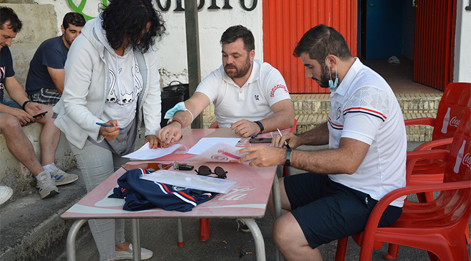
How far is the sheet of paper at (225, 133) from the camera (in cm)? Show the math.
Endpoints: (206, 136), (241, 137)
Physical span ≈ 24.7 cm
Apparent span = √((241 − 206)² + (137 − 136)²) = 35 px
Focal length ≈ 430 px
Distance = focal length × physical span / apparent span = 430 × 24.7 / 35 = 303.5 cm
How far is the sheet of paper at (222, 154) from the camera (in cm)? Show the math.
Endpoints: (189, 159), (248, 153)
Physical span ≈ 33.1 cm
Apparent span = √((248 − 189)² + (159 − 153)²) = 59 px
Distance = focal length × physical span / apparent span = 430 × 33.1 / 59 = 241.2 cm
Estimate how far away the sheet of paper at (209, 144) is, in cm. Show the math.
Endpoints: (187, 151), (240, 138)
Physical span ≈ 33.9 cm
Apparent span = √((240 − 187)² + (151 − 138)²) = 55 px
Distance = focal length × physical span / apparent span = 430 × 33.9 / 55 = 265.0 cm
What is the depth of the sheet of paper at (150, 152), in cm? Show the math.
Endpoints: (122, 156), (187, 147)
Physical span ≈ 38.5 cm
Apparent span = √((187 − 122)² + (156 − 147)²) = 66 px
Distance = focal length × physical span / apparent span = 430 × 38.5 / 66 = 250.8 cm
